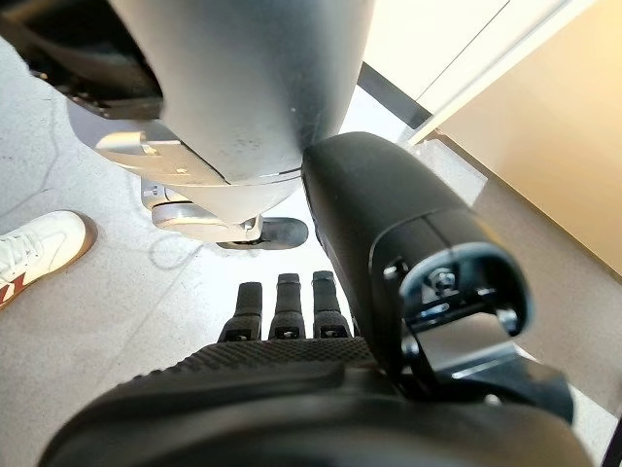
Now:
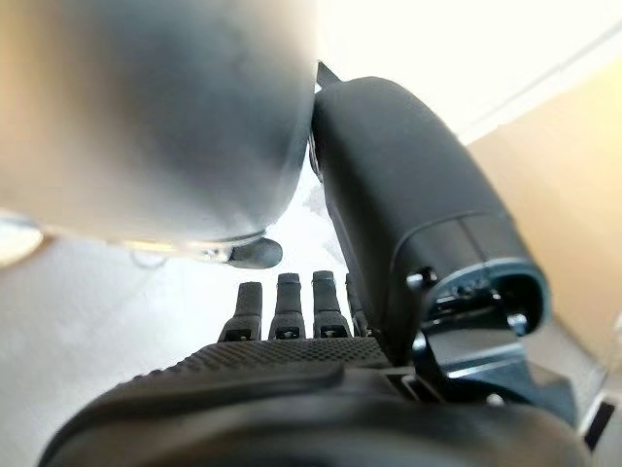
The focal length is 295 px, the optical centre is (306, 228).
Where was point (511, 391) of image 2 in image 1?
on the gripper
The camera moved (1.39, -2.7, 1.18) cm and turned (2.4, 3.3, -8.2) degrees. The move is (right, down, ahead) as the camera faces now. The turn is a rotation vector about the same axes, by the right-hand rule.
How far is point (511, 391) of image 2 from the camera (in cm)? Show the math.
In image 1: it moves with the camera, so can't triangulate
Estimated depth: about 4.7 cm
